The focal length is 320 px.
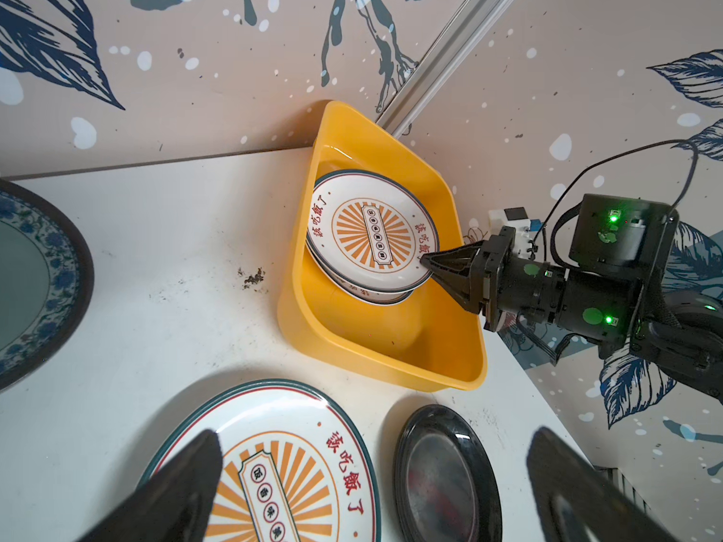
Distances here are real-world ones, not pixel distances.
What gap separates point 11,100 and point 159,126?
0.101m

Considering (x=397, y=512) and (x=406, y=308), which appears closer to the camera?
(x=397, y=512)

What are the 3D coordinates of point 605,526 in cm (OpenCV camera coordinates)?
(4.7, 4.6, 6.2)

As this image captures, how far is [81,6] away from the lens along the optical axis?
208 mm

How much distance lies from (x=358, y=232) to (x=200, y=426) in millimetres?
257

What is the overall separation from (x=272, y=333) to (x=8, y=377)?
166 millimetres

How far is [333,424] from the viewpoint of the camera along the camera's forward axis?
291mm

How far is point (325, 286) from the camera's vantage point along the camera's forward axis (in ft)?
1.209

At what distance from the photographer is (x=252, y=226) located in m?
0.353

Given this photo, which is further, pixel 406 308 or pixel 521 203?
pixel 521 203

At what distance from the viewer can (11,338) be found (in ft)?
0.667

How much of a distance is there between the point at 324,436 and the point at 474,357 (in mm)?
188

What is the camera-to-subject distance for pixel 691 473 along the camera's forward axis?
0.512m

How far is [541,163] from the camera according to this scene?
48.1 centimetres

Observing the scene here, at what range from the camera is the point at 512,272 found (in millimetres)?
322

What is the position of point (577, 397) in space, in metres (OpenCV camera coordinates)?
(0.395, 0.214, 0.578)

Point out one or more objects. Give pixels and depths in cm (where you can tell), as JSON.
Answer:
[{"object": "black plate", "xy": [442, 480], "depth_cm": 33.7}, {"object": "yellow plastic bin", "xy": [388, 346]}, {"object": "sunburst plate", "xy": [373, 233], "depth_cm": 42.5}]
